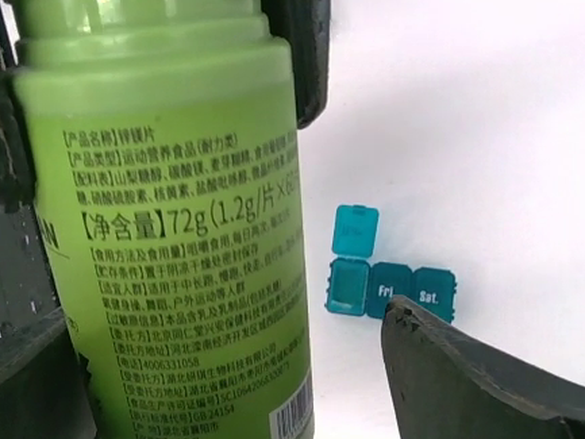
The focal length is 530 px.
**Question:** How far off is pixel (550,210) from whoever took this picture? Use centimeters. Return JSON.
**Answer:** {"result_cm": 39.3}

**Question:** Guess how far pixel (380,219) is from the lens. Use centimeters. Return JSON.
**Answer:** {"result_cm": 40.0}

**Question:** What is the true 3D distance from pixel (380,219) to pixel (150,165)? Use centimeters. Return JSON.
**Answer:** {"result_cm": 33.6}

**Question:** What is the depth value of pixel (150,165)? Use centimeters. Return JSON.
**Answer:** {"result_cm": 7.4}

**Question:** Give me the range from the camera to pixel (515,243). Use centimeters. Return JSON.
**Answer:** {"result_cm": 39.0}

